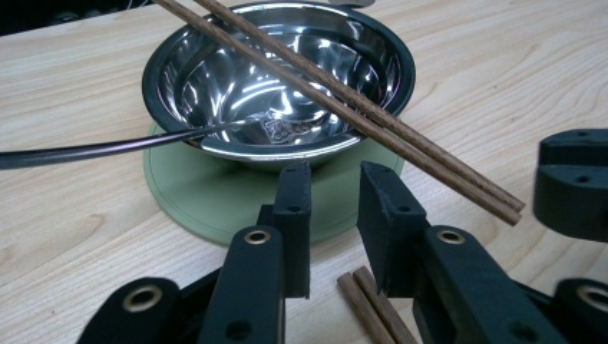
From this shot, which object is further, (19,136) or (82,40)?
(82,40)

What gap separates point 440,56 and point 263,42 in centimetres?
17.5

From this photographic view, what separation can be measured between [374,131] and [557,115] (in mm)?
169

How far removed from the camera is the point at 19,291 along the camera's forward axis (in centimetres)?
14.1

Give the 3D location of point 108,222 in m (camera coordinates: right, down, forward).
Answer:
(-0.103, 0.027, 0.162)

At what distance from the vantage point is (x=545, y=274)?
14.4 centimetres

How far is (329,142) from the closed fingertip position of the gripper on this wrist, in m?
0.020

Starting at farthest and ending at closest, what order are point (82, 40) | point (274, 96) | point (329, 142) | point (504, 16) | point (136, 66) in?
point (504, 16)
point (82, 40)
point (136, 66)
point (274, 96)
point (329, 142)

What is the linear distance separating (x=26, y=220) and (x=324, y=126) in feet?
0.552

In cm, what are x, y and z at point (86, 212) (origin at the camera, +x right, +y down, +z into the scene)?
(-11.7, 2.2, 16.6)

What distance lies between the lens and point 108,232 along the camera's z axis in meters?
0.159

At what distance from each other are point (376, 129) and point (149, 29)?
0.263 m

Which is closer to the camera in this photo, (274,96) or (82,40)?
(274,96)

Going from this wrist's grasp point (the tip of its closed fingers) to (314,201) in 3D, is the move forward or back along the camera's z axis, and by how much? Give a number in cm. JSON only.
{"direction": "forward", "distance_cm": 5.1}

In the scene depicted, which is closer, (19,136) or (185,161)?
(185,161)

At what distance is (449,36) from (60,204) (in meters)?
0.313

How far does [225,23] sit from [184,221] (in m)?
0.117

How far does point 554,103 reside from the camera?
21.7cm

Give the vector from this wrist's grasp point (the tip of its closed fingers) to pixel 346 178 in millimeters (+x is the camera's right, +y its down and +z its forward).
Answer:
(14, -4, 59)

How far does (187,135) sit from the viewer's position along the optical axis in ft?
0.395

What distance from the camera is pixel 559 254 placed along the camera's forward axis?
149mm

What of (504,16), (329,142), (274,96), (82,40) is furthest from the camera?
(504,16)

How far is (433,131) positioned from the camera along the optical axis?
7.91 inches

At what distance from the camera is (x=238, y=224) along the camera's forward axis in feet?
0.514

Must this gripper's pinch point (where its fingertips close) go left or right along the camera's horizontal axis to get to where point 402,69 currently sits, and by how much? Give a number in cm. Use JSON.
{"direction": "right", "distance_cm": 4.0}

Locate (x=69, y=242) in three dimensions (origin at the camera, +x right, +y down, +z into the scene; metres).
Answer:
(-0.118, 0.036, 0.155)

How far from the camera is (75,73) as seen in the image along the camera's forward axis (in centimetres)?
24.4
